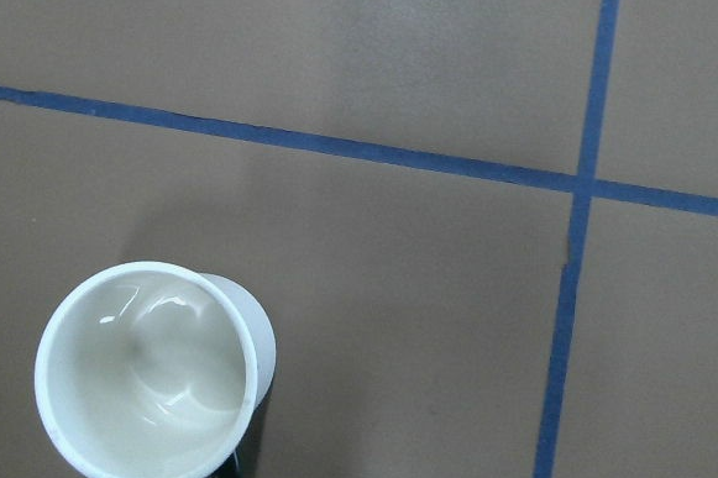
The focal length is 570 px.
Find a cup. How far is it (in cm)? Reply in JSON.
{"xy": [156, 363], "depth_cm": 32.4}
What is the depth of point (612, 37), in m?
0.324
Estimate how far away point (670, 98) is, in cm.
32.1
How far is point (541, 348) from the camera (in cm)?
31.4
